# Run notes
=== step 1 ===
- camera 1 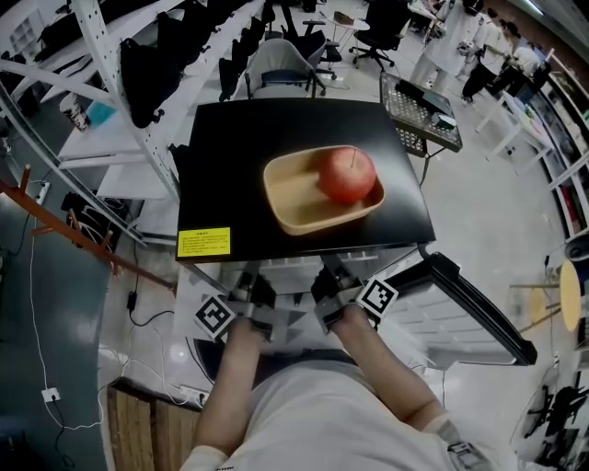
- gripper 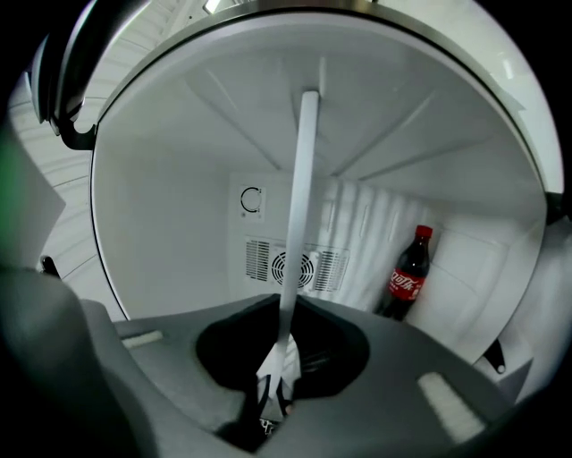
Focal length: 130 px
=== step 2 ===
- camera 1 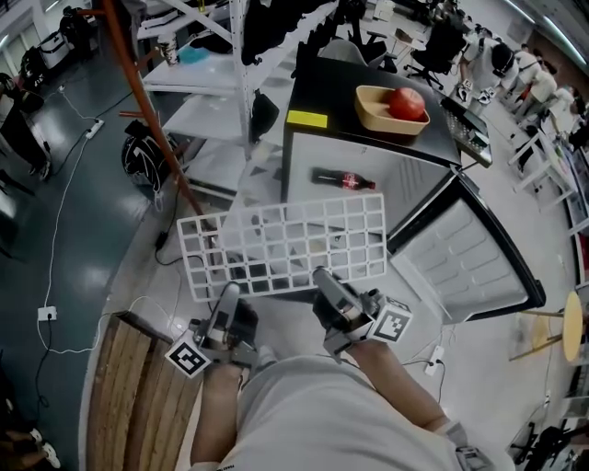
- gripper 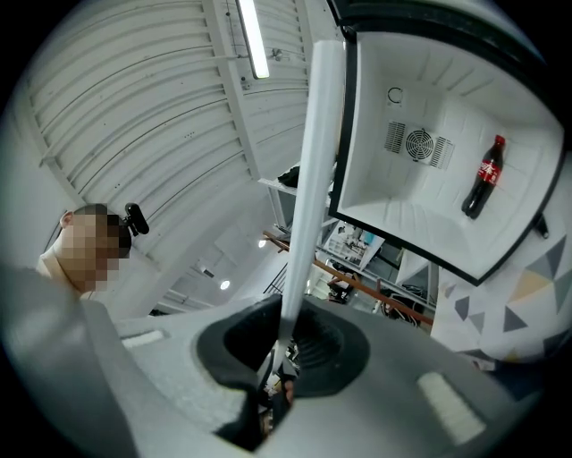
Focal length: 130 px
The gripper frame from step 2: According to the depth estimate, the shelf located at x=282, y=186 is 0.98 m from the camera.
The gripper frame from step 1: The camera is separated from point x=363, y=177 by 0.17 m.
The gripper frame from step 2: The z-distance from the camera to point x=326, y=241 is 1.33 m.
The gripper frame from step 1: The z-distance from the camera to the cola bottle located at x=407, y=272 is 0.18 m.
